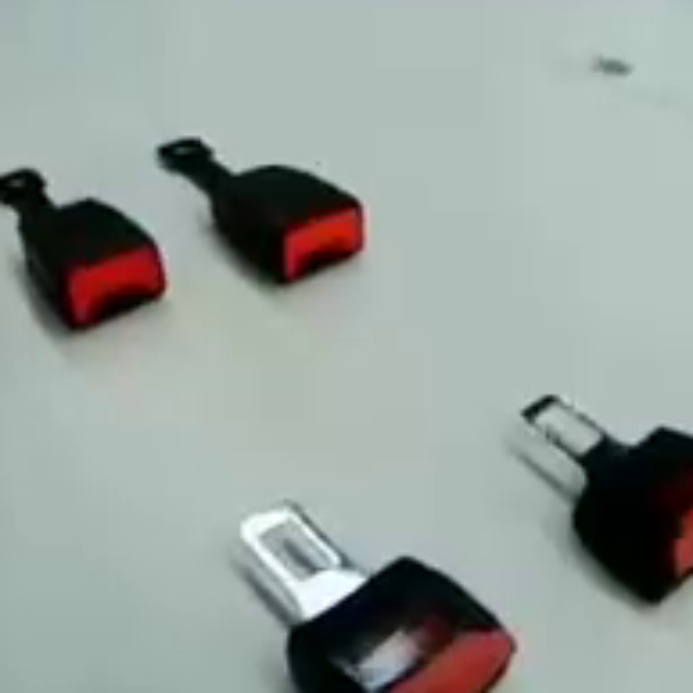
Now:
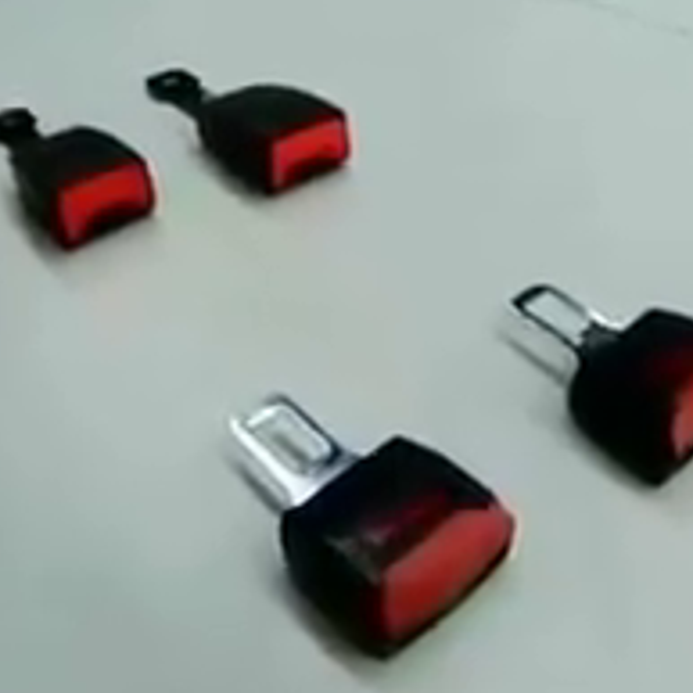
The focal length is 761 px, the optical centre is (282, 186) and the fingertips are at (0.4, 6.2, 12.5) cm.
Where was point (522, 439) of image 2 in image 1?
[526, 557]
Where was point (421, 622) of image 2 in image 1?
out of view
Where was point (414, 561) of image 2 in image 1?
[417, 681]
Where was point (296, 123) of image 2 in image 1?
[310, 213]
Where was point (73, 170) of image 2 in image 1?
[83, 248]
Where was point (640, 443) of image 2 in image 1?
[642, 564]
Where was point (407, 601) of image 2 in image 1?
out of view
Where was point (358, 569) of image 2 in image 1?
[362, 687]
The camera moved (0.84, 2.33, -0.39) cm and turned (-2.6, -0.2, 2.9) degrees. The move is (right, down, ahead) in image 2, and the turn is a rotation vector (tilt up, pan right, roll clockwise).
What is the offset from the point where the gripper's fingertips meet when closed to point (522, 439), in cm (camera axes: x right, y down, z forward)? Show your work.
Same point in image 1: (526, 557)
Lens distortion: too large to triangulate
Estimated depth: about 22.6 cm
Right of the camera: about 7.7 cm
Down from the camera: about 8.1 cm
From the fingertips = (right, down, depth) - fingertips = (7.7, 8.1, 22.6) - (0.4, 6.2, 12.5) = (7.3, 1.9, 10.1) cm
Between the fingers? no
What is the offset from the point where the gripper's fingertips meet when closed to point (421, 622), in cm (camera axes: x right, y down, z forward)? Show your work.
Same point in image 1: out of view, so can't triangulate
Estimated depth: about 16.6 cm
Right of the camera: about 3.5 cm
Down from the camera: about 11.0 cm
From the fingertips = (right, down, depth) - fingertips = (3.5, 11.0, 16.6) - (0.4, 6.2, 12.5) = (3.1, 4.8, 4.1) cm
Between the fingers? no
